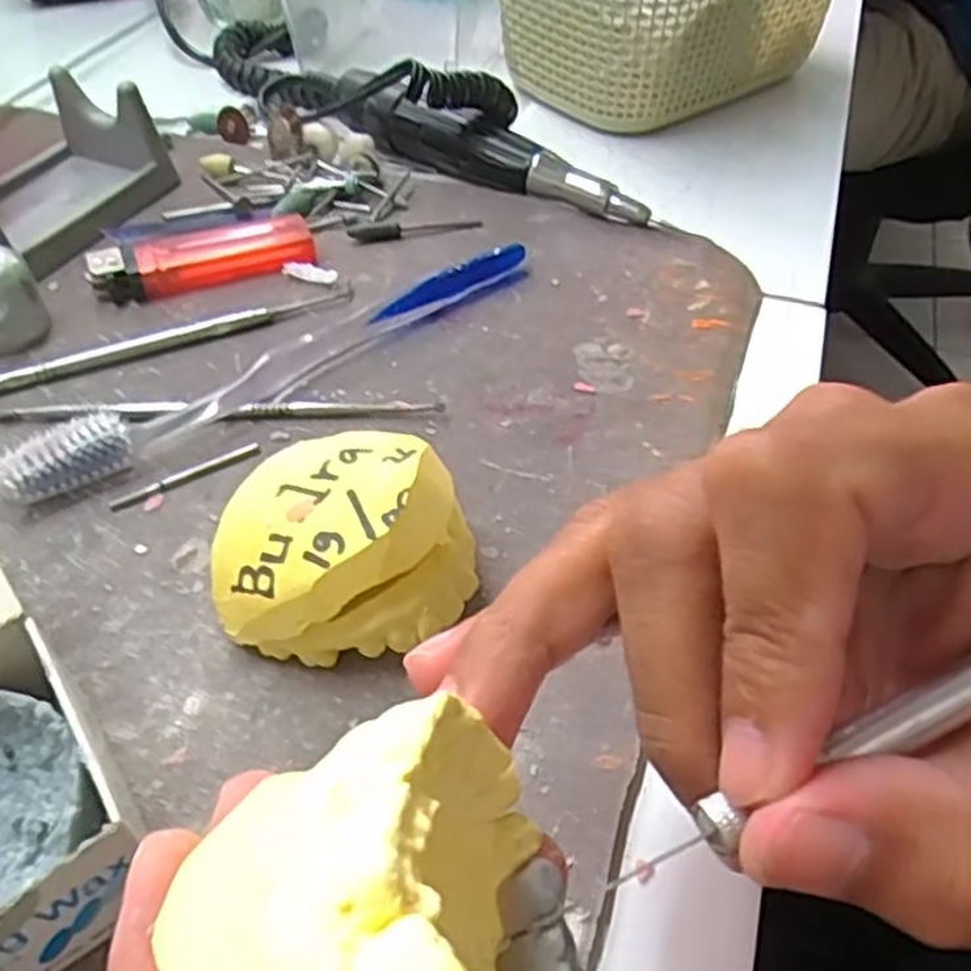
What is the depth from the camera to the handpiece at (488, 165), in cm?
35.7
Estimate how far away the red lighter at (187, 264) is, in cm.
31.6
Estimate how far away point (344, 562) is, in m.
0.196
